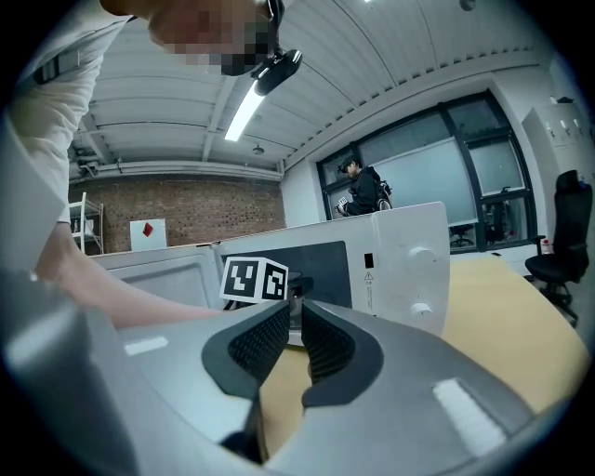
1. I want to know how far the spot at pixel (348,130) is from the camera. Measure in feet. Format: JSON
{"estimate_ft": 6.6}
2. Is the spot at pixel (267,147) more in the foreground than the spot at pixel (182,254)? Format: JSON
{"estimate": false}
3. At which pixel can you see the microwave, and how far away, in feet? Format: JSON
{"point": [400, 260], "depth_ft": 0.5}
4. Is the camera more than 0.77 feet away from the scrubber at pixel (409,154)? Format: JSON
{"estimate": null}
